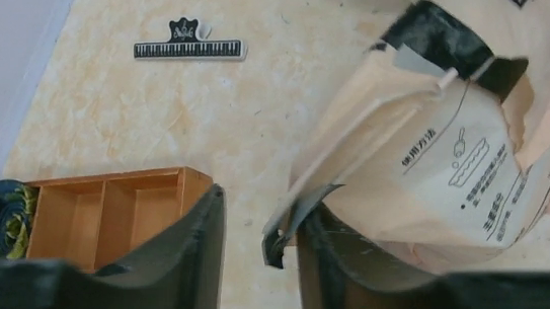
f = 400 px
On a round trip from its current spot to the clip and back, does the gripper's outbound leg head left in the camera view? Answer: Yes.
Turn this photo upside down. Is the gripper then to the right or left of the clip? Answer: Left.
